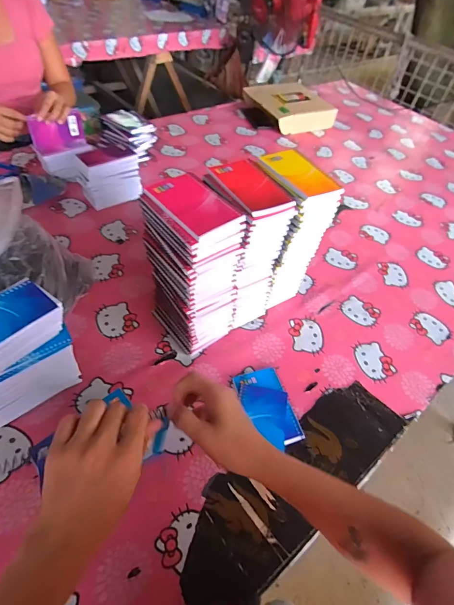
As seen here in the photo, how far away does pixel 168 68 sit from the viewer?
7.763 ft

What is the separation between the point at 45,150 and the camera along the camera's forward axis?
974 millimetres

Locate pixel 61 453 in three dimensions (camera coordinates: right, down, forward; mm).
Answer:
(-141, 128, 295)

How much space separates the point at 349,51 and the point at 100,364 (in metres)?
2.082

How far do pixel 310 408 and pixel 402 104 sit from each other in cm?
178.0

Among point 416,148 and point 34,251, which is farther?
point 416,148

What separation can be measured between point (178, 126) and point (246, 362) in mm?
1015

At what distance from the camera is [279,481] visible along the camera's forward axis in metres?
0.353

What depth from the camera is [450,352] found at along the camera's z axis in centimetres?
75.1

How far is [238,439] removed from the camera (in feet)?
1.184

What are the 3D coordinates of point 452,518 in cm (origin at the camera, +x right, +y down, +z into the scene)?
(92.4, 88.7, 142.4)

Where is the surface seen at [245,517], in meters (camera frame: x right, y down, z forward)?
(0.027, 0.314, 0.507)

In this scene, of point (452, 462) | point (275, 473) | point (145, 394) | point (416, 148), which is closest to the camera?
point (275, 473)

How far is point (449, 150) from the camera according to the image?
4.566 feet

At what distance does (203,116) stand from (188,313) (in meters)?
1.087

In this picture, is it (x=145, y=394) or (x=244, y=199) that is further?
(x=145, y=394)

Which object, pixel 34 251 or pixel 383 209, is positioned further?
pixel 383 209

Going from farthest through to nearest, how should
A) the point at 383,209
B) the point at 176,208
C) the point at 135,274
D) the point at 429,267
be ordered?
1. the point at 383,209
2. the point at 429,267
3. the point at 135,274
4. the point at 176,208

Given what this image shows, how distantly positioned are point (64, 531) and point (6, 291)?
13.93 inches

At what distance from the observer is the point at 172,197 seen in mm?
495

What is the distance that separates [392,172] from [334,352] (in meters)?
0.867

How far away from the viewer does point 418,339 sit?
761 mm

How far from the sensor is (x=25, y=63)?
0.986 meters
